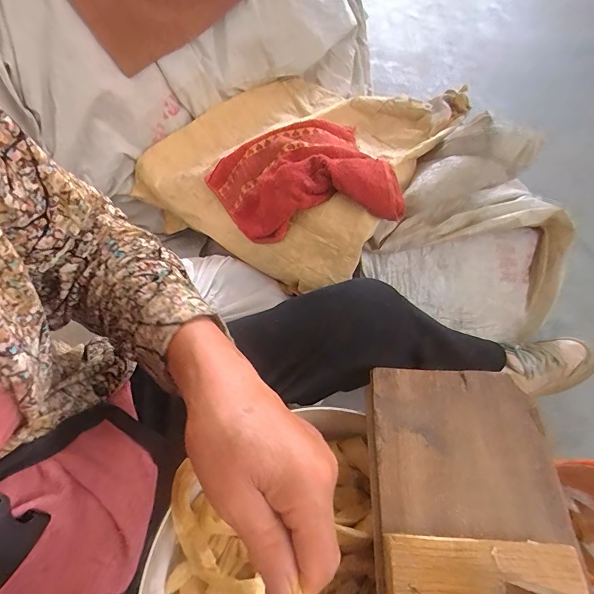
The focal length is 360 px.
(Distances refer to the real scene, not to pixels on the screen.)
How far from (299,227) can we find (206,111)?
417 millimetres

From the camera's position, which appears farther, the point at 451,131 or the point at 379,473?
the point at 451,131

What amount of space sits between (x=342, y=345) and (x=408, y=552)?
177 mm

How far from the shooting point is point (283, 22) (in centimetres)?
73.9

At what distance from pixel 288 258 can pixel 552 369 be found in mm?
455

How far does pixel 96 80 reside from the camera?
0.660 metres

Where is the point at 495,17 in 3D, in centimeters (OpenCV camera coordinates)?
(63.5, -89.2, 116.0)

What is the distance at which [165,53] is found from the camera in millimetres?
703

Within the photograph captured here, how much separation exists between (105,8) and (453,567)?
0.938m

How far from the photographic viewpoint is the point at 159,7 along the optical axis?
675 mm

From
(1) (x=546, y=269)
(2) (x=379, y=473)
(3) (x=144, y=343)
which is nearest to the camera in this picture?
(3) (x=144, y=343)

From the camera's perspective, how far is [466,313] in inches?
22.91

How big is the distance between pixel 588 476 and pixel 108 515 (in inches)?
24.26

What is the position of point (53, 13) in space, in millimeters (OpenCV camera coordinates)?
(-406, -474, 607)

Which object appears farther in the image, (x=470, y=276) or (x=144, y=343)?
(x=470, y=276)

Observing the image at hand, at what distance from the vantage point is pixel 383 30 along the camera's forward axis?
143.8 centimetres

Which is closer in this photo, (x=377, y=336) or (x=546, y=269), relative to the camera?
(x=377, y=336)

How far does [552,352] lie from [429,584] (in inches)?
18.81

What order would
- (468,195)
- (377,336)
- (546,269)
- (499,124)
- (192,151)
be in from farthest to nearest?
(192,151), (546,269), (468,195), (499,124), (377,336)

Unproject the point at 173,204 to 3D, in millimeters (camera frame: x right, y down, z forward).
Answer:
(-228, -170, 670)

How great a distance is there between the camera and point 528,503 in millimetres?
306

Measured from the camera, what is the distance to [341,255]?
0.518m

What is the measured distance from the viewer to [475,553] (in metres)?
0.273
